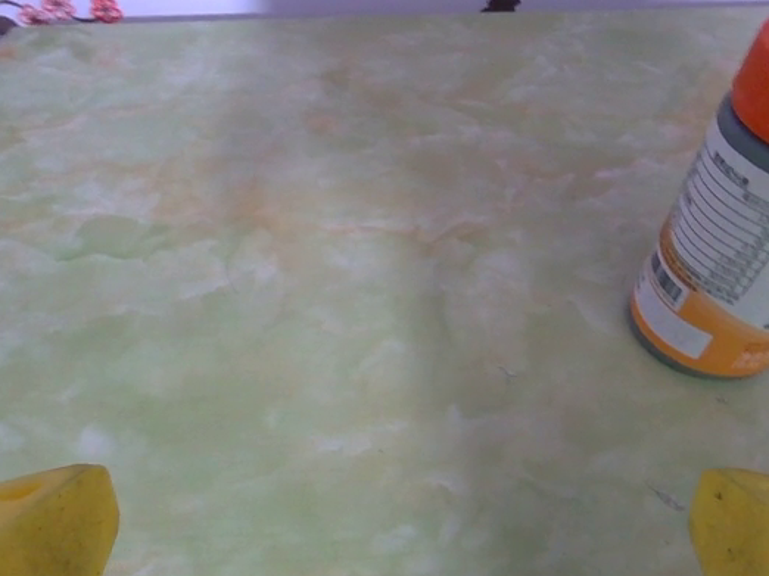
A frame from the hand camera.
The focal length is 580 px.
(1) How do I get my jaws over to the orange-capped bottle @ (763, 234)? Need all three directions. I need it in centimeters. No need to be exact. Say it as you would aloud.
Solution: ten centimetres right, one centimetre up, seven centimetres forward
